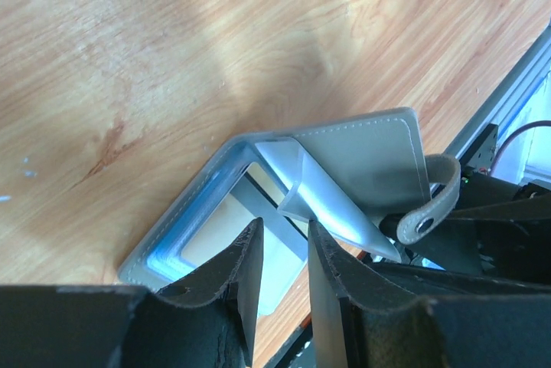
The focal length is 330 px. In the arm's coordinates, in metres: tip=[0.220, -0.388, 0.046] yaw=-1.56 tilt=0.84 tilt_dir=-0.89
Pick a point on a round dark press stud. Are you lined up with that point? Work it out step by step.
Round dark press stud: at (425, 224)
Going straight down, the gripper lands at: (243, 201)
Error right in the image ≈ 0.044 m
Error up in the image ≈ 0.004 m
Image right, in the arm's axes = (cos(yaw), sin(yaw)) = (cos(-1.56), sin(-1.56)) = (0.011, -1.000)
Image up, in the arm's axes = (-sin(yaw), cos(yaw)) = (1.000, 0.011)
Move = error right · image right + error up · image up = 0.044 · (0.011, -1.000) + 0.004 · (1.000, 0.011) = (0.004, -0.044) m
New position = tip + move = (0.220, -0.388) + (0.004, -0.044) = (0.224, -0.432) m
Length of the move = √(0.004² + (-0.044)²) = 0.044 m
Lined up (within 0.02 m)? 0.044 ≥ 0.02, so no
